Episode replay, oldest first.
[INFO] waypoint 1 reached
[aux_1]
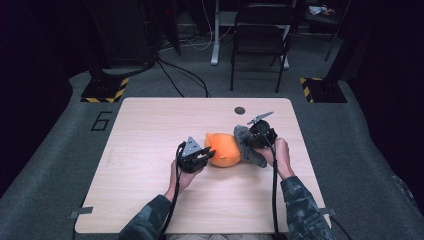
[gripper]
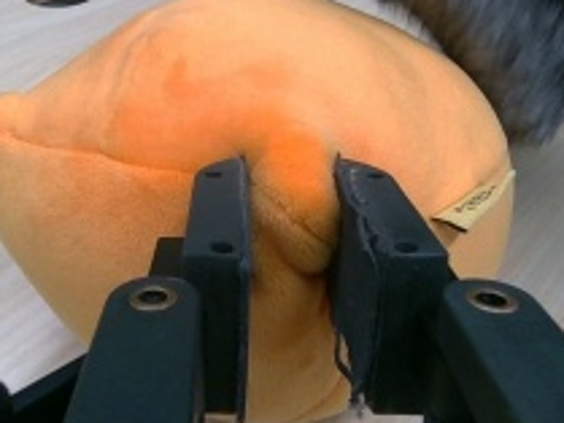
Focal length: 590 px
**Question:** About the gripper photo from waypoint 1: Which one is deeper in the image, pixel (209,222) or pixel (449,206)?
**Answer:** pixel (449,206)

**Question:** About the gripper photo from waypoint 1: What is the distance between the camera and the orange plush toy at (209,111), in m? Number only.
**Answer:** 0.107

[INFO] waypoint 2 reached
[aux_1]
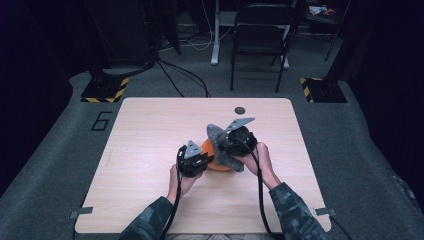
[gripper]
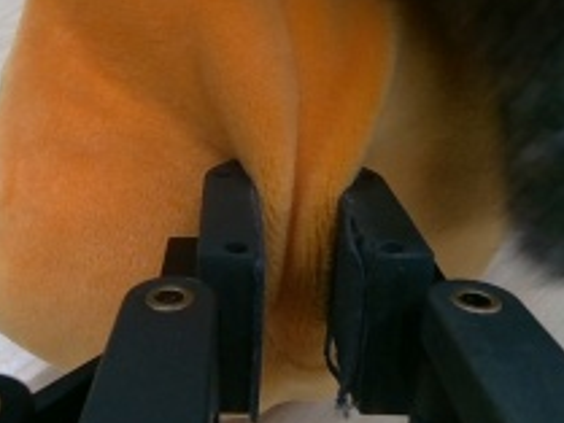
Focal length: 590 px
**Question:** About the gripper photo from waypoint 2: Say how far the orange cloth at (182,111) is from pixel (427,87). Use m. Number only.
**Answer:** 0.054

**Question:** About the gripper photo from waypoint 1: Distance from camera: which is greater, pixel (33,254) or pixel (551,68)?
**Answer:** pixel (551,68)

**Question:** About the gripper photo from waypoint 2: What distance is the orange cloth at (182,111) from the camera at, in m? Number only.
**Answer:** 0.099

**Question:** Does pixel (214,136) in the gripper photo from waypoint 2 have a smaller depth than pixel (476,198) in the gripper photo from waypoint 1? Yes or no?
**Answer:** Yes.

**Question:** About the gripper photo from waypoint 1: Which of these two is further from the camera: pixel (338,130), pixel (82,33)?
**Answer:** pixel (82,33)

